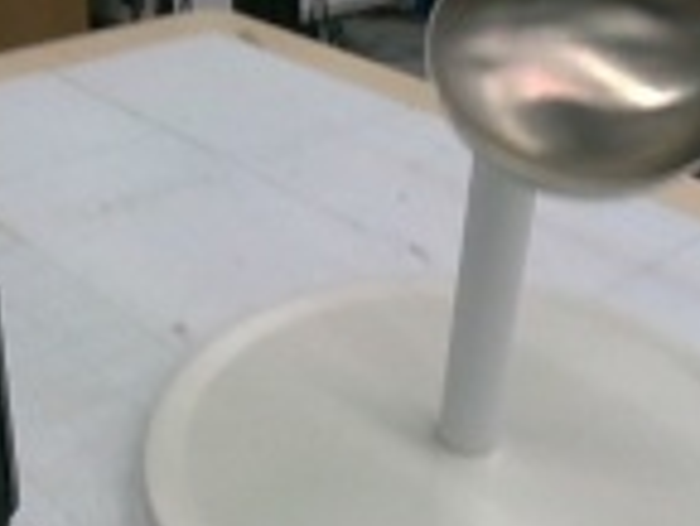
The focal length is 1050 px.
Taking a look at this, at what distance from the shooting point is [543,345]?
388mm

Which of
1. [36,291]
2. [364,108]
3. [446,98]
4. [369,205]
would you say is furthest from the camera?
[364,108]

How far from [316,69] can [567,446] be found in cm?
41.7

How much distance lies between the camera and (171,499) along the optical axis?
0.31 metres

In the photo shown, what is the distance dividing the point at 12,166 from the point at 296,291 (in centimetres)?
19.7

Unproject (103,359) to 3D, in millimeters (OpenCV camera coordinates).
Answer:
(-93, 37, 391)

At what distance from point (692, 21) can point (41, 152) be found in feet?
1.34

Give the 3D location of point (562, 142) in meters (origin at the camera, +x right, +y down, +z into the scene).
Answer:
(0.044, -0.025, 0.223)

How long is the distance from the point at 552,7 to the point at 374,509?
0.501 ft

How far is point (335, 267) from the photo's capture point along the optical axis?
45.8 centimetres

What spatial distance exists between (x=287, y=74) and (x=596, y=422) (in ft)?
1.30

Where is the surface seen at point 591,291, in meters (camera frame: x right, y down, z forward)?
(0.101, 0.013, 0.447)

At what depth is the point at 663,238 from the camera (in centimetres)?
49.0

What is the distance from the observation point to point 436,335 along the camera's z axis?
1.286 ft

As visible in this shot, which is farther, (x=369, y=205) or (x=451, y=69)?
(x=369, y=205)

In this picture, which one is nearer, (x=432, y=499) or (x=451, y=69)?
(x=451, y=69)

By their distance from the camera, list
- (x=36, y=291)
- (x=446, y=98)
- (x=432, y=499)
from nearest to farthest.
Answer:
(x=446, y=98)
(x=432, y=499)
(x=36, y=291)

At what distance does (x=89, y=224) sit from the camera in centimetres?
48.8

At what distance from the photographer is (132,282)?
44.2 cm

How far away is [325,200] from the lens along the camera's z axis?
1.693 ft

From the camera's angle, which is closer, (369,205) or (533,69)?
(533,69)

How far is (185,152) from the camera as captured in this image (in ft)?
1.86
